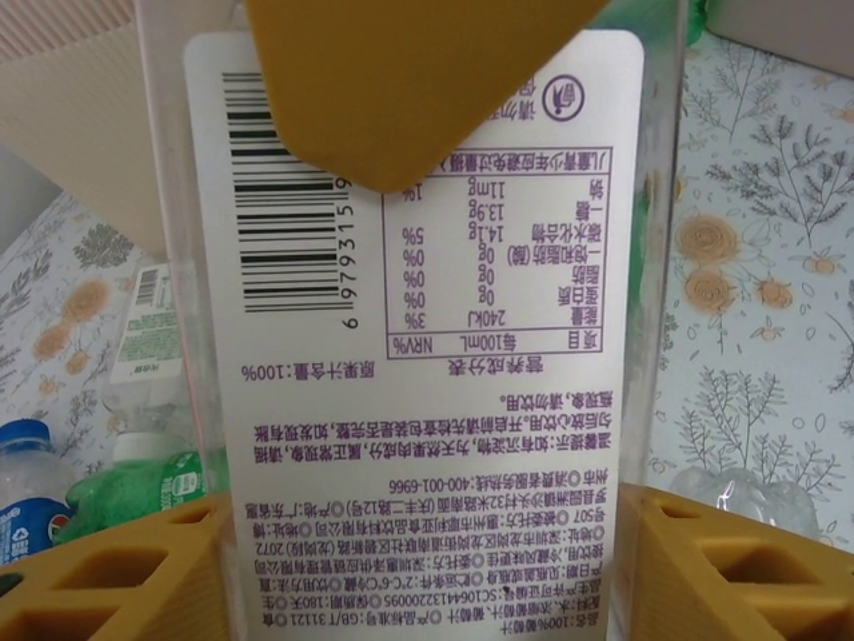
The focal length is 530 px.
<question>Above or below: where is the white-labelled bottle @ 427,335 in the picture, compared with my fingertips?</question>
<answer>In the picture, the white-labelled bottle @ 427,335 is above the fingertips.</answer>
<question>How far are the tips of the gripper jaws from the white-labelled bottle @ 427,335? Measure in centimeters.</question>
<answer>Distance is 4.4cm.</answer>
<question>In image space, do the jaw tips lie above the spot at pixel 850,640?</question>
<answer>Yes.</answer>
